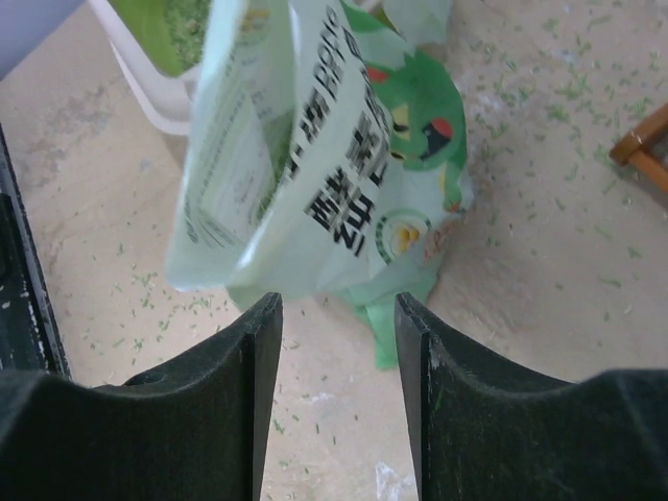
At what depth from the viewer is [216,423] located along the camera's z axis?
7.1cm

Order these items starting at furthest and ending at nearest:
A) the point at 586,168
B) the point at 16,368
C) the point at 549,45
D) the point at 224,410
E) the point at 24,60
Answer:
the point at 24,60 → the point at 16,368 → the point at 549,45 → the point at 586,168 → the point at 224,410

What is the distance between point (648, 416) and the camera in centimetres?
3.2

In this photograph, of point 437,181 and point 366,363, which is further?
point 366,363

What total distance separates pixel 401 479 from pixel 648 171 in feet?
0.904

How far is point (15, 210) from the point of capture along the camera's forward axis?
0.535m

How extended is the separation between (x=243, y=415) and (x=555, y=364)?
0.862ft

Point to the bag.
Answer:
(313, 157)

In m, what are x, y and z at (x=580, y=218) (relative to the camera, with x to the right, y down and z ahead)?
(0.178, -0.028, 0.302)

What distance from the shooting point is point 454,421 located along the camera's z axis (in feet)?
0.232

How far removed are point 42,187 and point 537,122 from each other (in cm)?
58.3

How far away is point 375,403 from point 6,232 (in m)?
0.520

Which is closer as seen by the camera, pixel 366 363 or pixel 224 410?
pixel 224 410

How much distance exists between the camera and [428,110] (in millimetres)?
261

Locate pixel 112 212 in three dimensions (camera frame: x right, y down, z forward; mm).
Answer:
(-265, -51, 471)

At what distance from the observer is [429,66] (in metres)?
0.255

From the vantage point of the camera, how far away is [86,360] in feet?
1.409

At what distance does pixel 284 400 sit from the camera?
0.344 m
